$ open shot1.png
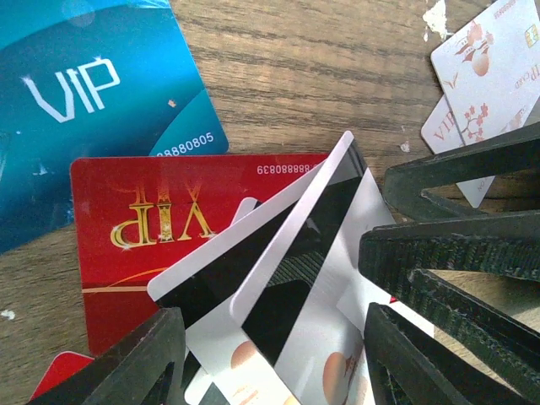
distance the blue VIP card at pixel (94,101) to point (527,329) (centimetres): 12.9
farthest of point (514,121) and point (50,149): point (514,121)
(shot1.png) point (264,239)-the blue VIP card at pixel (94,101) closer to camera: blue VIP card at pixel (94,101)
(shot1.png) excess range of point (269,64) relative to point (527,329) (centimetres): 2.1
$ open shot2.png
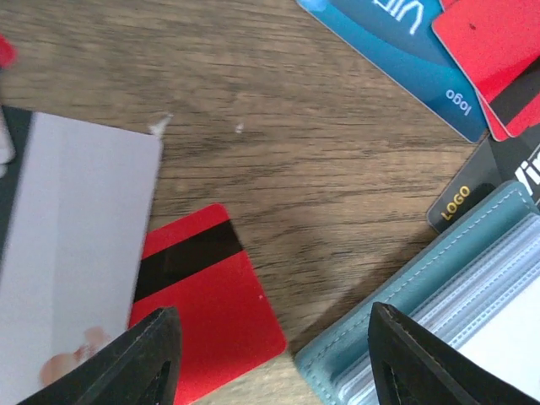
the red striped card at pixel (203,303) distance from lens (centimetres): 10.4
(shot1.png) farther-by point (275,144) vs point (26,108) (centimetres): 3.1
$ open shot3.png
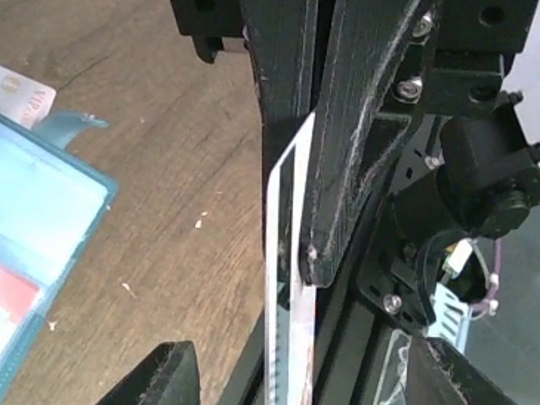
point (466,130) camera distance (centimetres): 42.0
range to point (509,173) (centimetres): 39.0
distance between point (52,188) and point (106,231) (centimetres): 4.2
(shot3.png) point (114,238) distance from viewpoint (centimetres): 36.3
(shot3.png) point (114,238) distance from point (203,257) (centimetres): 6.0
